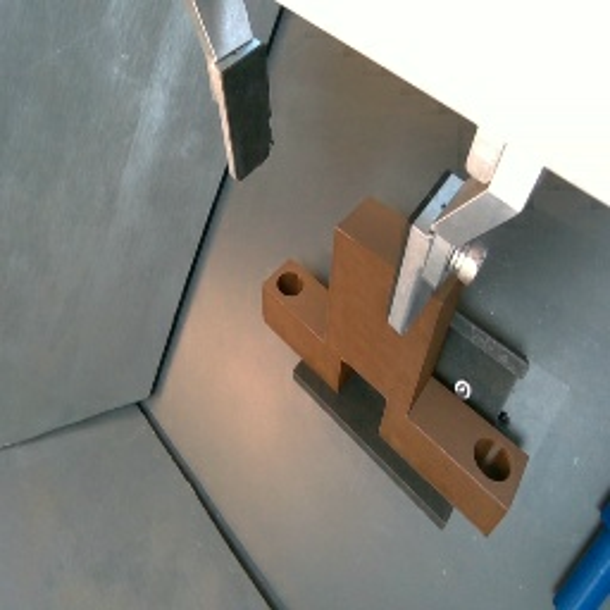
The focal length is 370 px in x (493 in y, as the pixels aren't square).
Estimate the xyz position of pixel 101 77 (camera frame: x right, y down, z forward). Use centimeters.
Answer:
(-16.6, -14.3, 31.0)

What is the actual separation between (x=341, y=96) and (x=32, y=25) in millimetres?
251

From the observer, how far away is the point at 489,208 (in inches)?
3.34

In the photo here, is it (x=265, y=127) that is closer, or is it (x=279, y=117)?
(x=265, y=127)

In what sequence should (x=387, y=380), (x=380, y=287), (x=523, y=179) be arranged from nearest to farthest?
1. (x=523, y=179)
2. (x=380, y=287)
3. (x=387, y=380)

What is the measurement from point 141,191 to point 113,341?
116 mm

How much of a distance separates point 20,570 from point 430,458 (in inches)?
13.89

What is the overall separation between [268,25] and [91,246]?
0.218 metres

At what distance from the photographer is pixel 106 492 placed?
0.354 m

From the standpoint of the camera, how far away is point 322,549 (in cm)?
28.9

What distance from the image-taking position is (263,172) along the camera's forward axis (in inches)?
12.93

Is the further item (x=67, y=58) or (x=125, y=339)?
(x=125, y=339)

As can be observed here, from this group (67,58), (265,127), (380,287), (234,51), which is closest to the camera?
(234,51)

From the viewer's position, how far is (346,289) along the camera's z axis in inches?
7.97

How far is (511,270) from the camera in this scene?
0.230 meters

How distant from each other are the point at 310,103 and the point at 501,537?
0.890 ft

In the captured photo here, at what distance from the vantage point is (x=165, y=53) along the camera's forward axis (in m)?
0.310

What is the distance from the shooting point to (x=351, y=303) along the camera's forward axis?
0.671 ft

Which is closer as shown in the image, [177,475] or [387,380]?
[387,380]

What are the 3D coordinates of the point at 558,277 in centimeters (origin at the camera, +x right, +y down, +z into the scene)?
(15.4, -1.2, 21.8)

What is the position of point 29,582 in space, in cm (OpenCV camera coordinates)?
(-23.1, 17.9, 31.7)

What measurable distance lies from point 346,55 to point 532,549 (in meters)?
0.285

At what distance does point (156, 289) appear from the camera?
1.181 ft
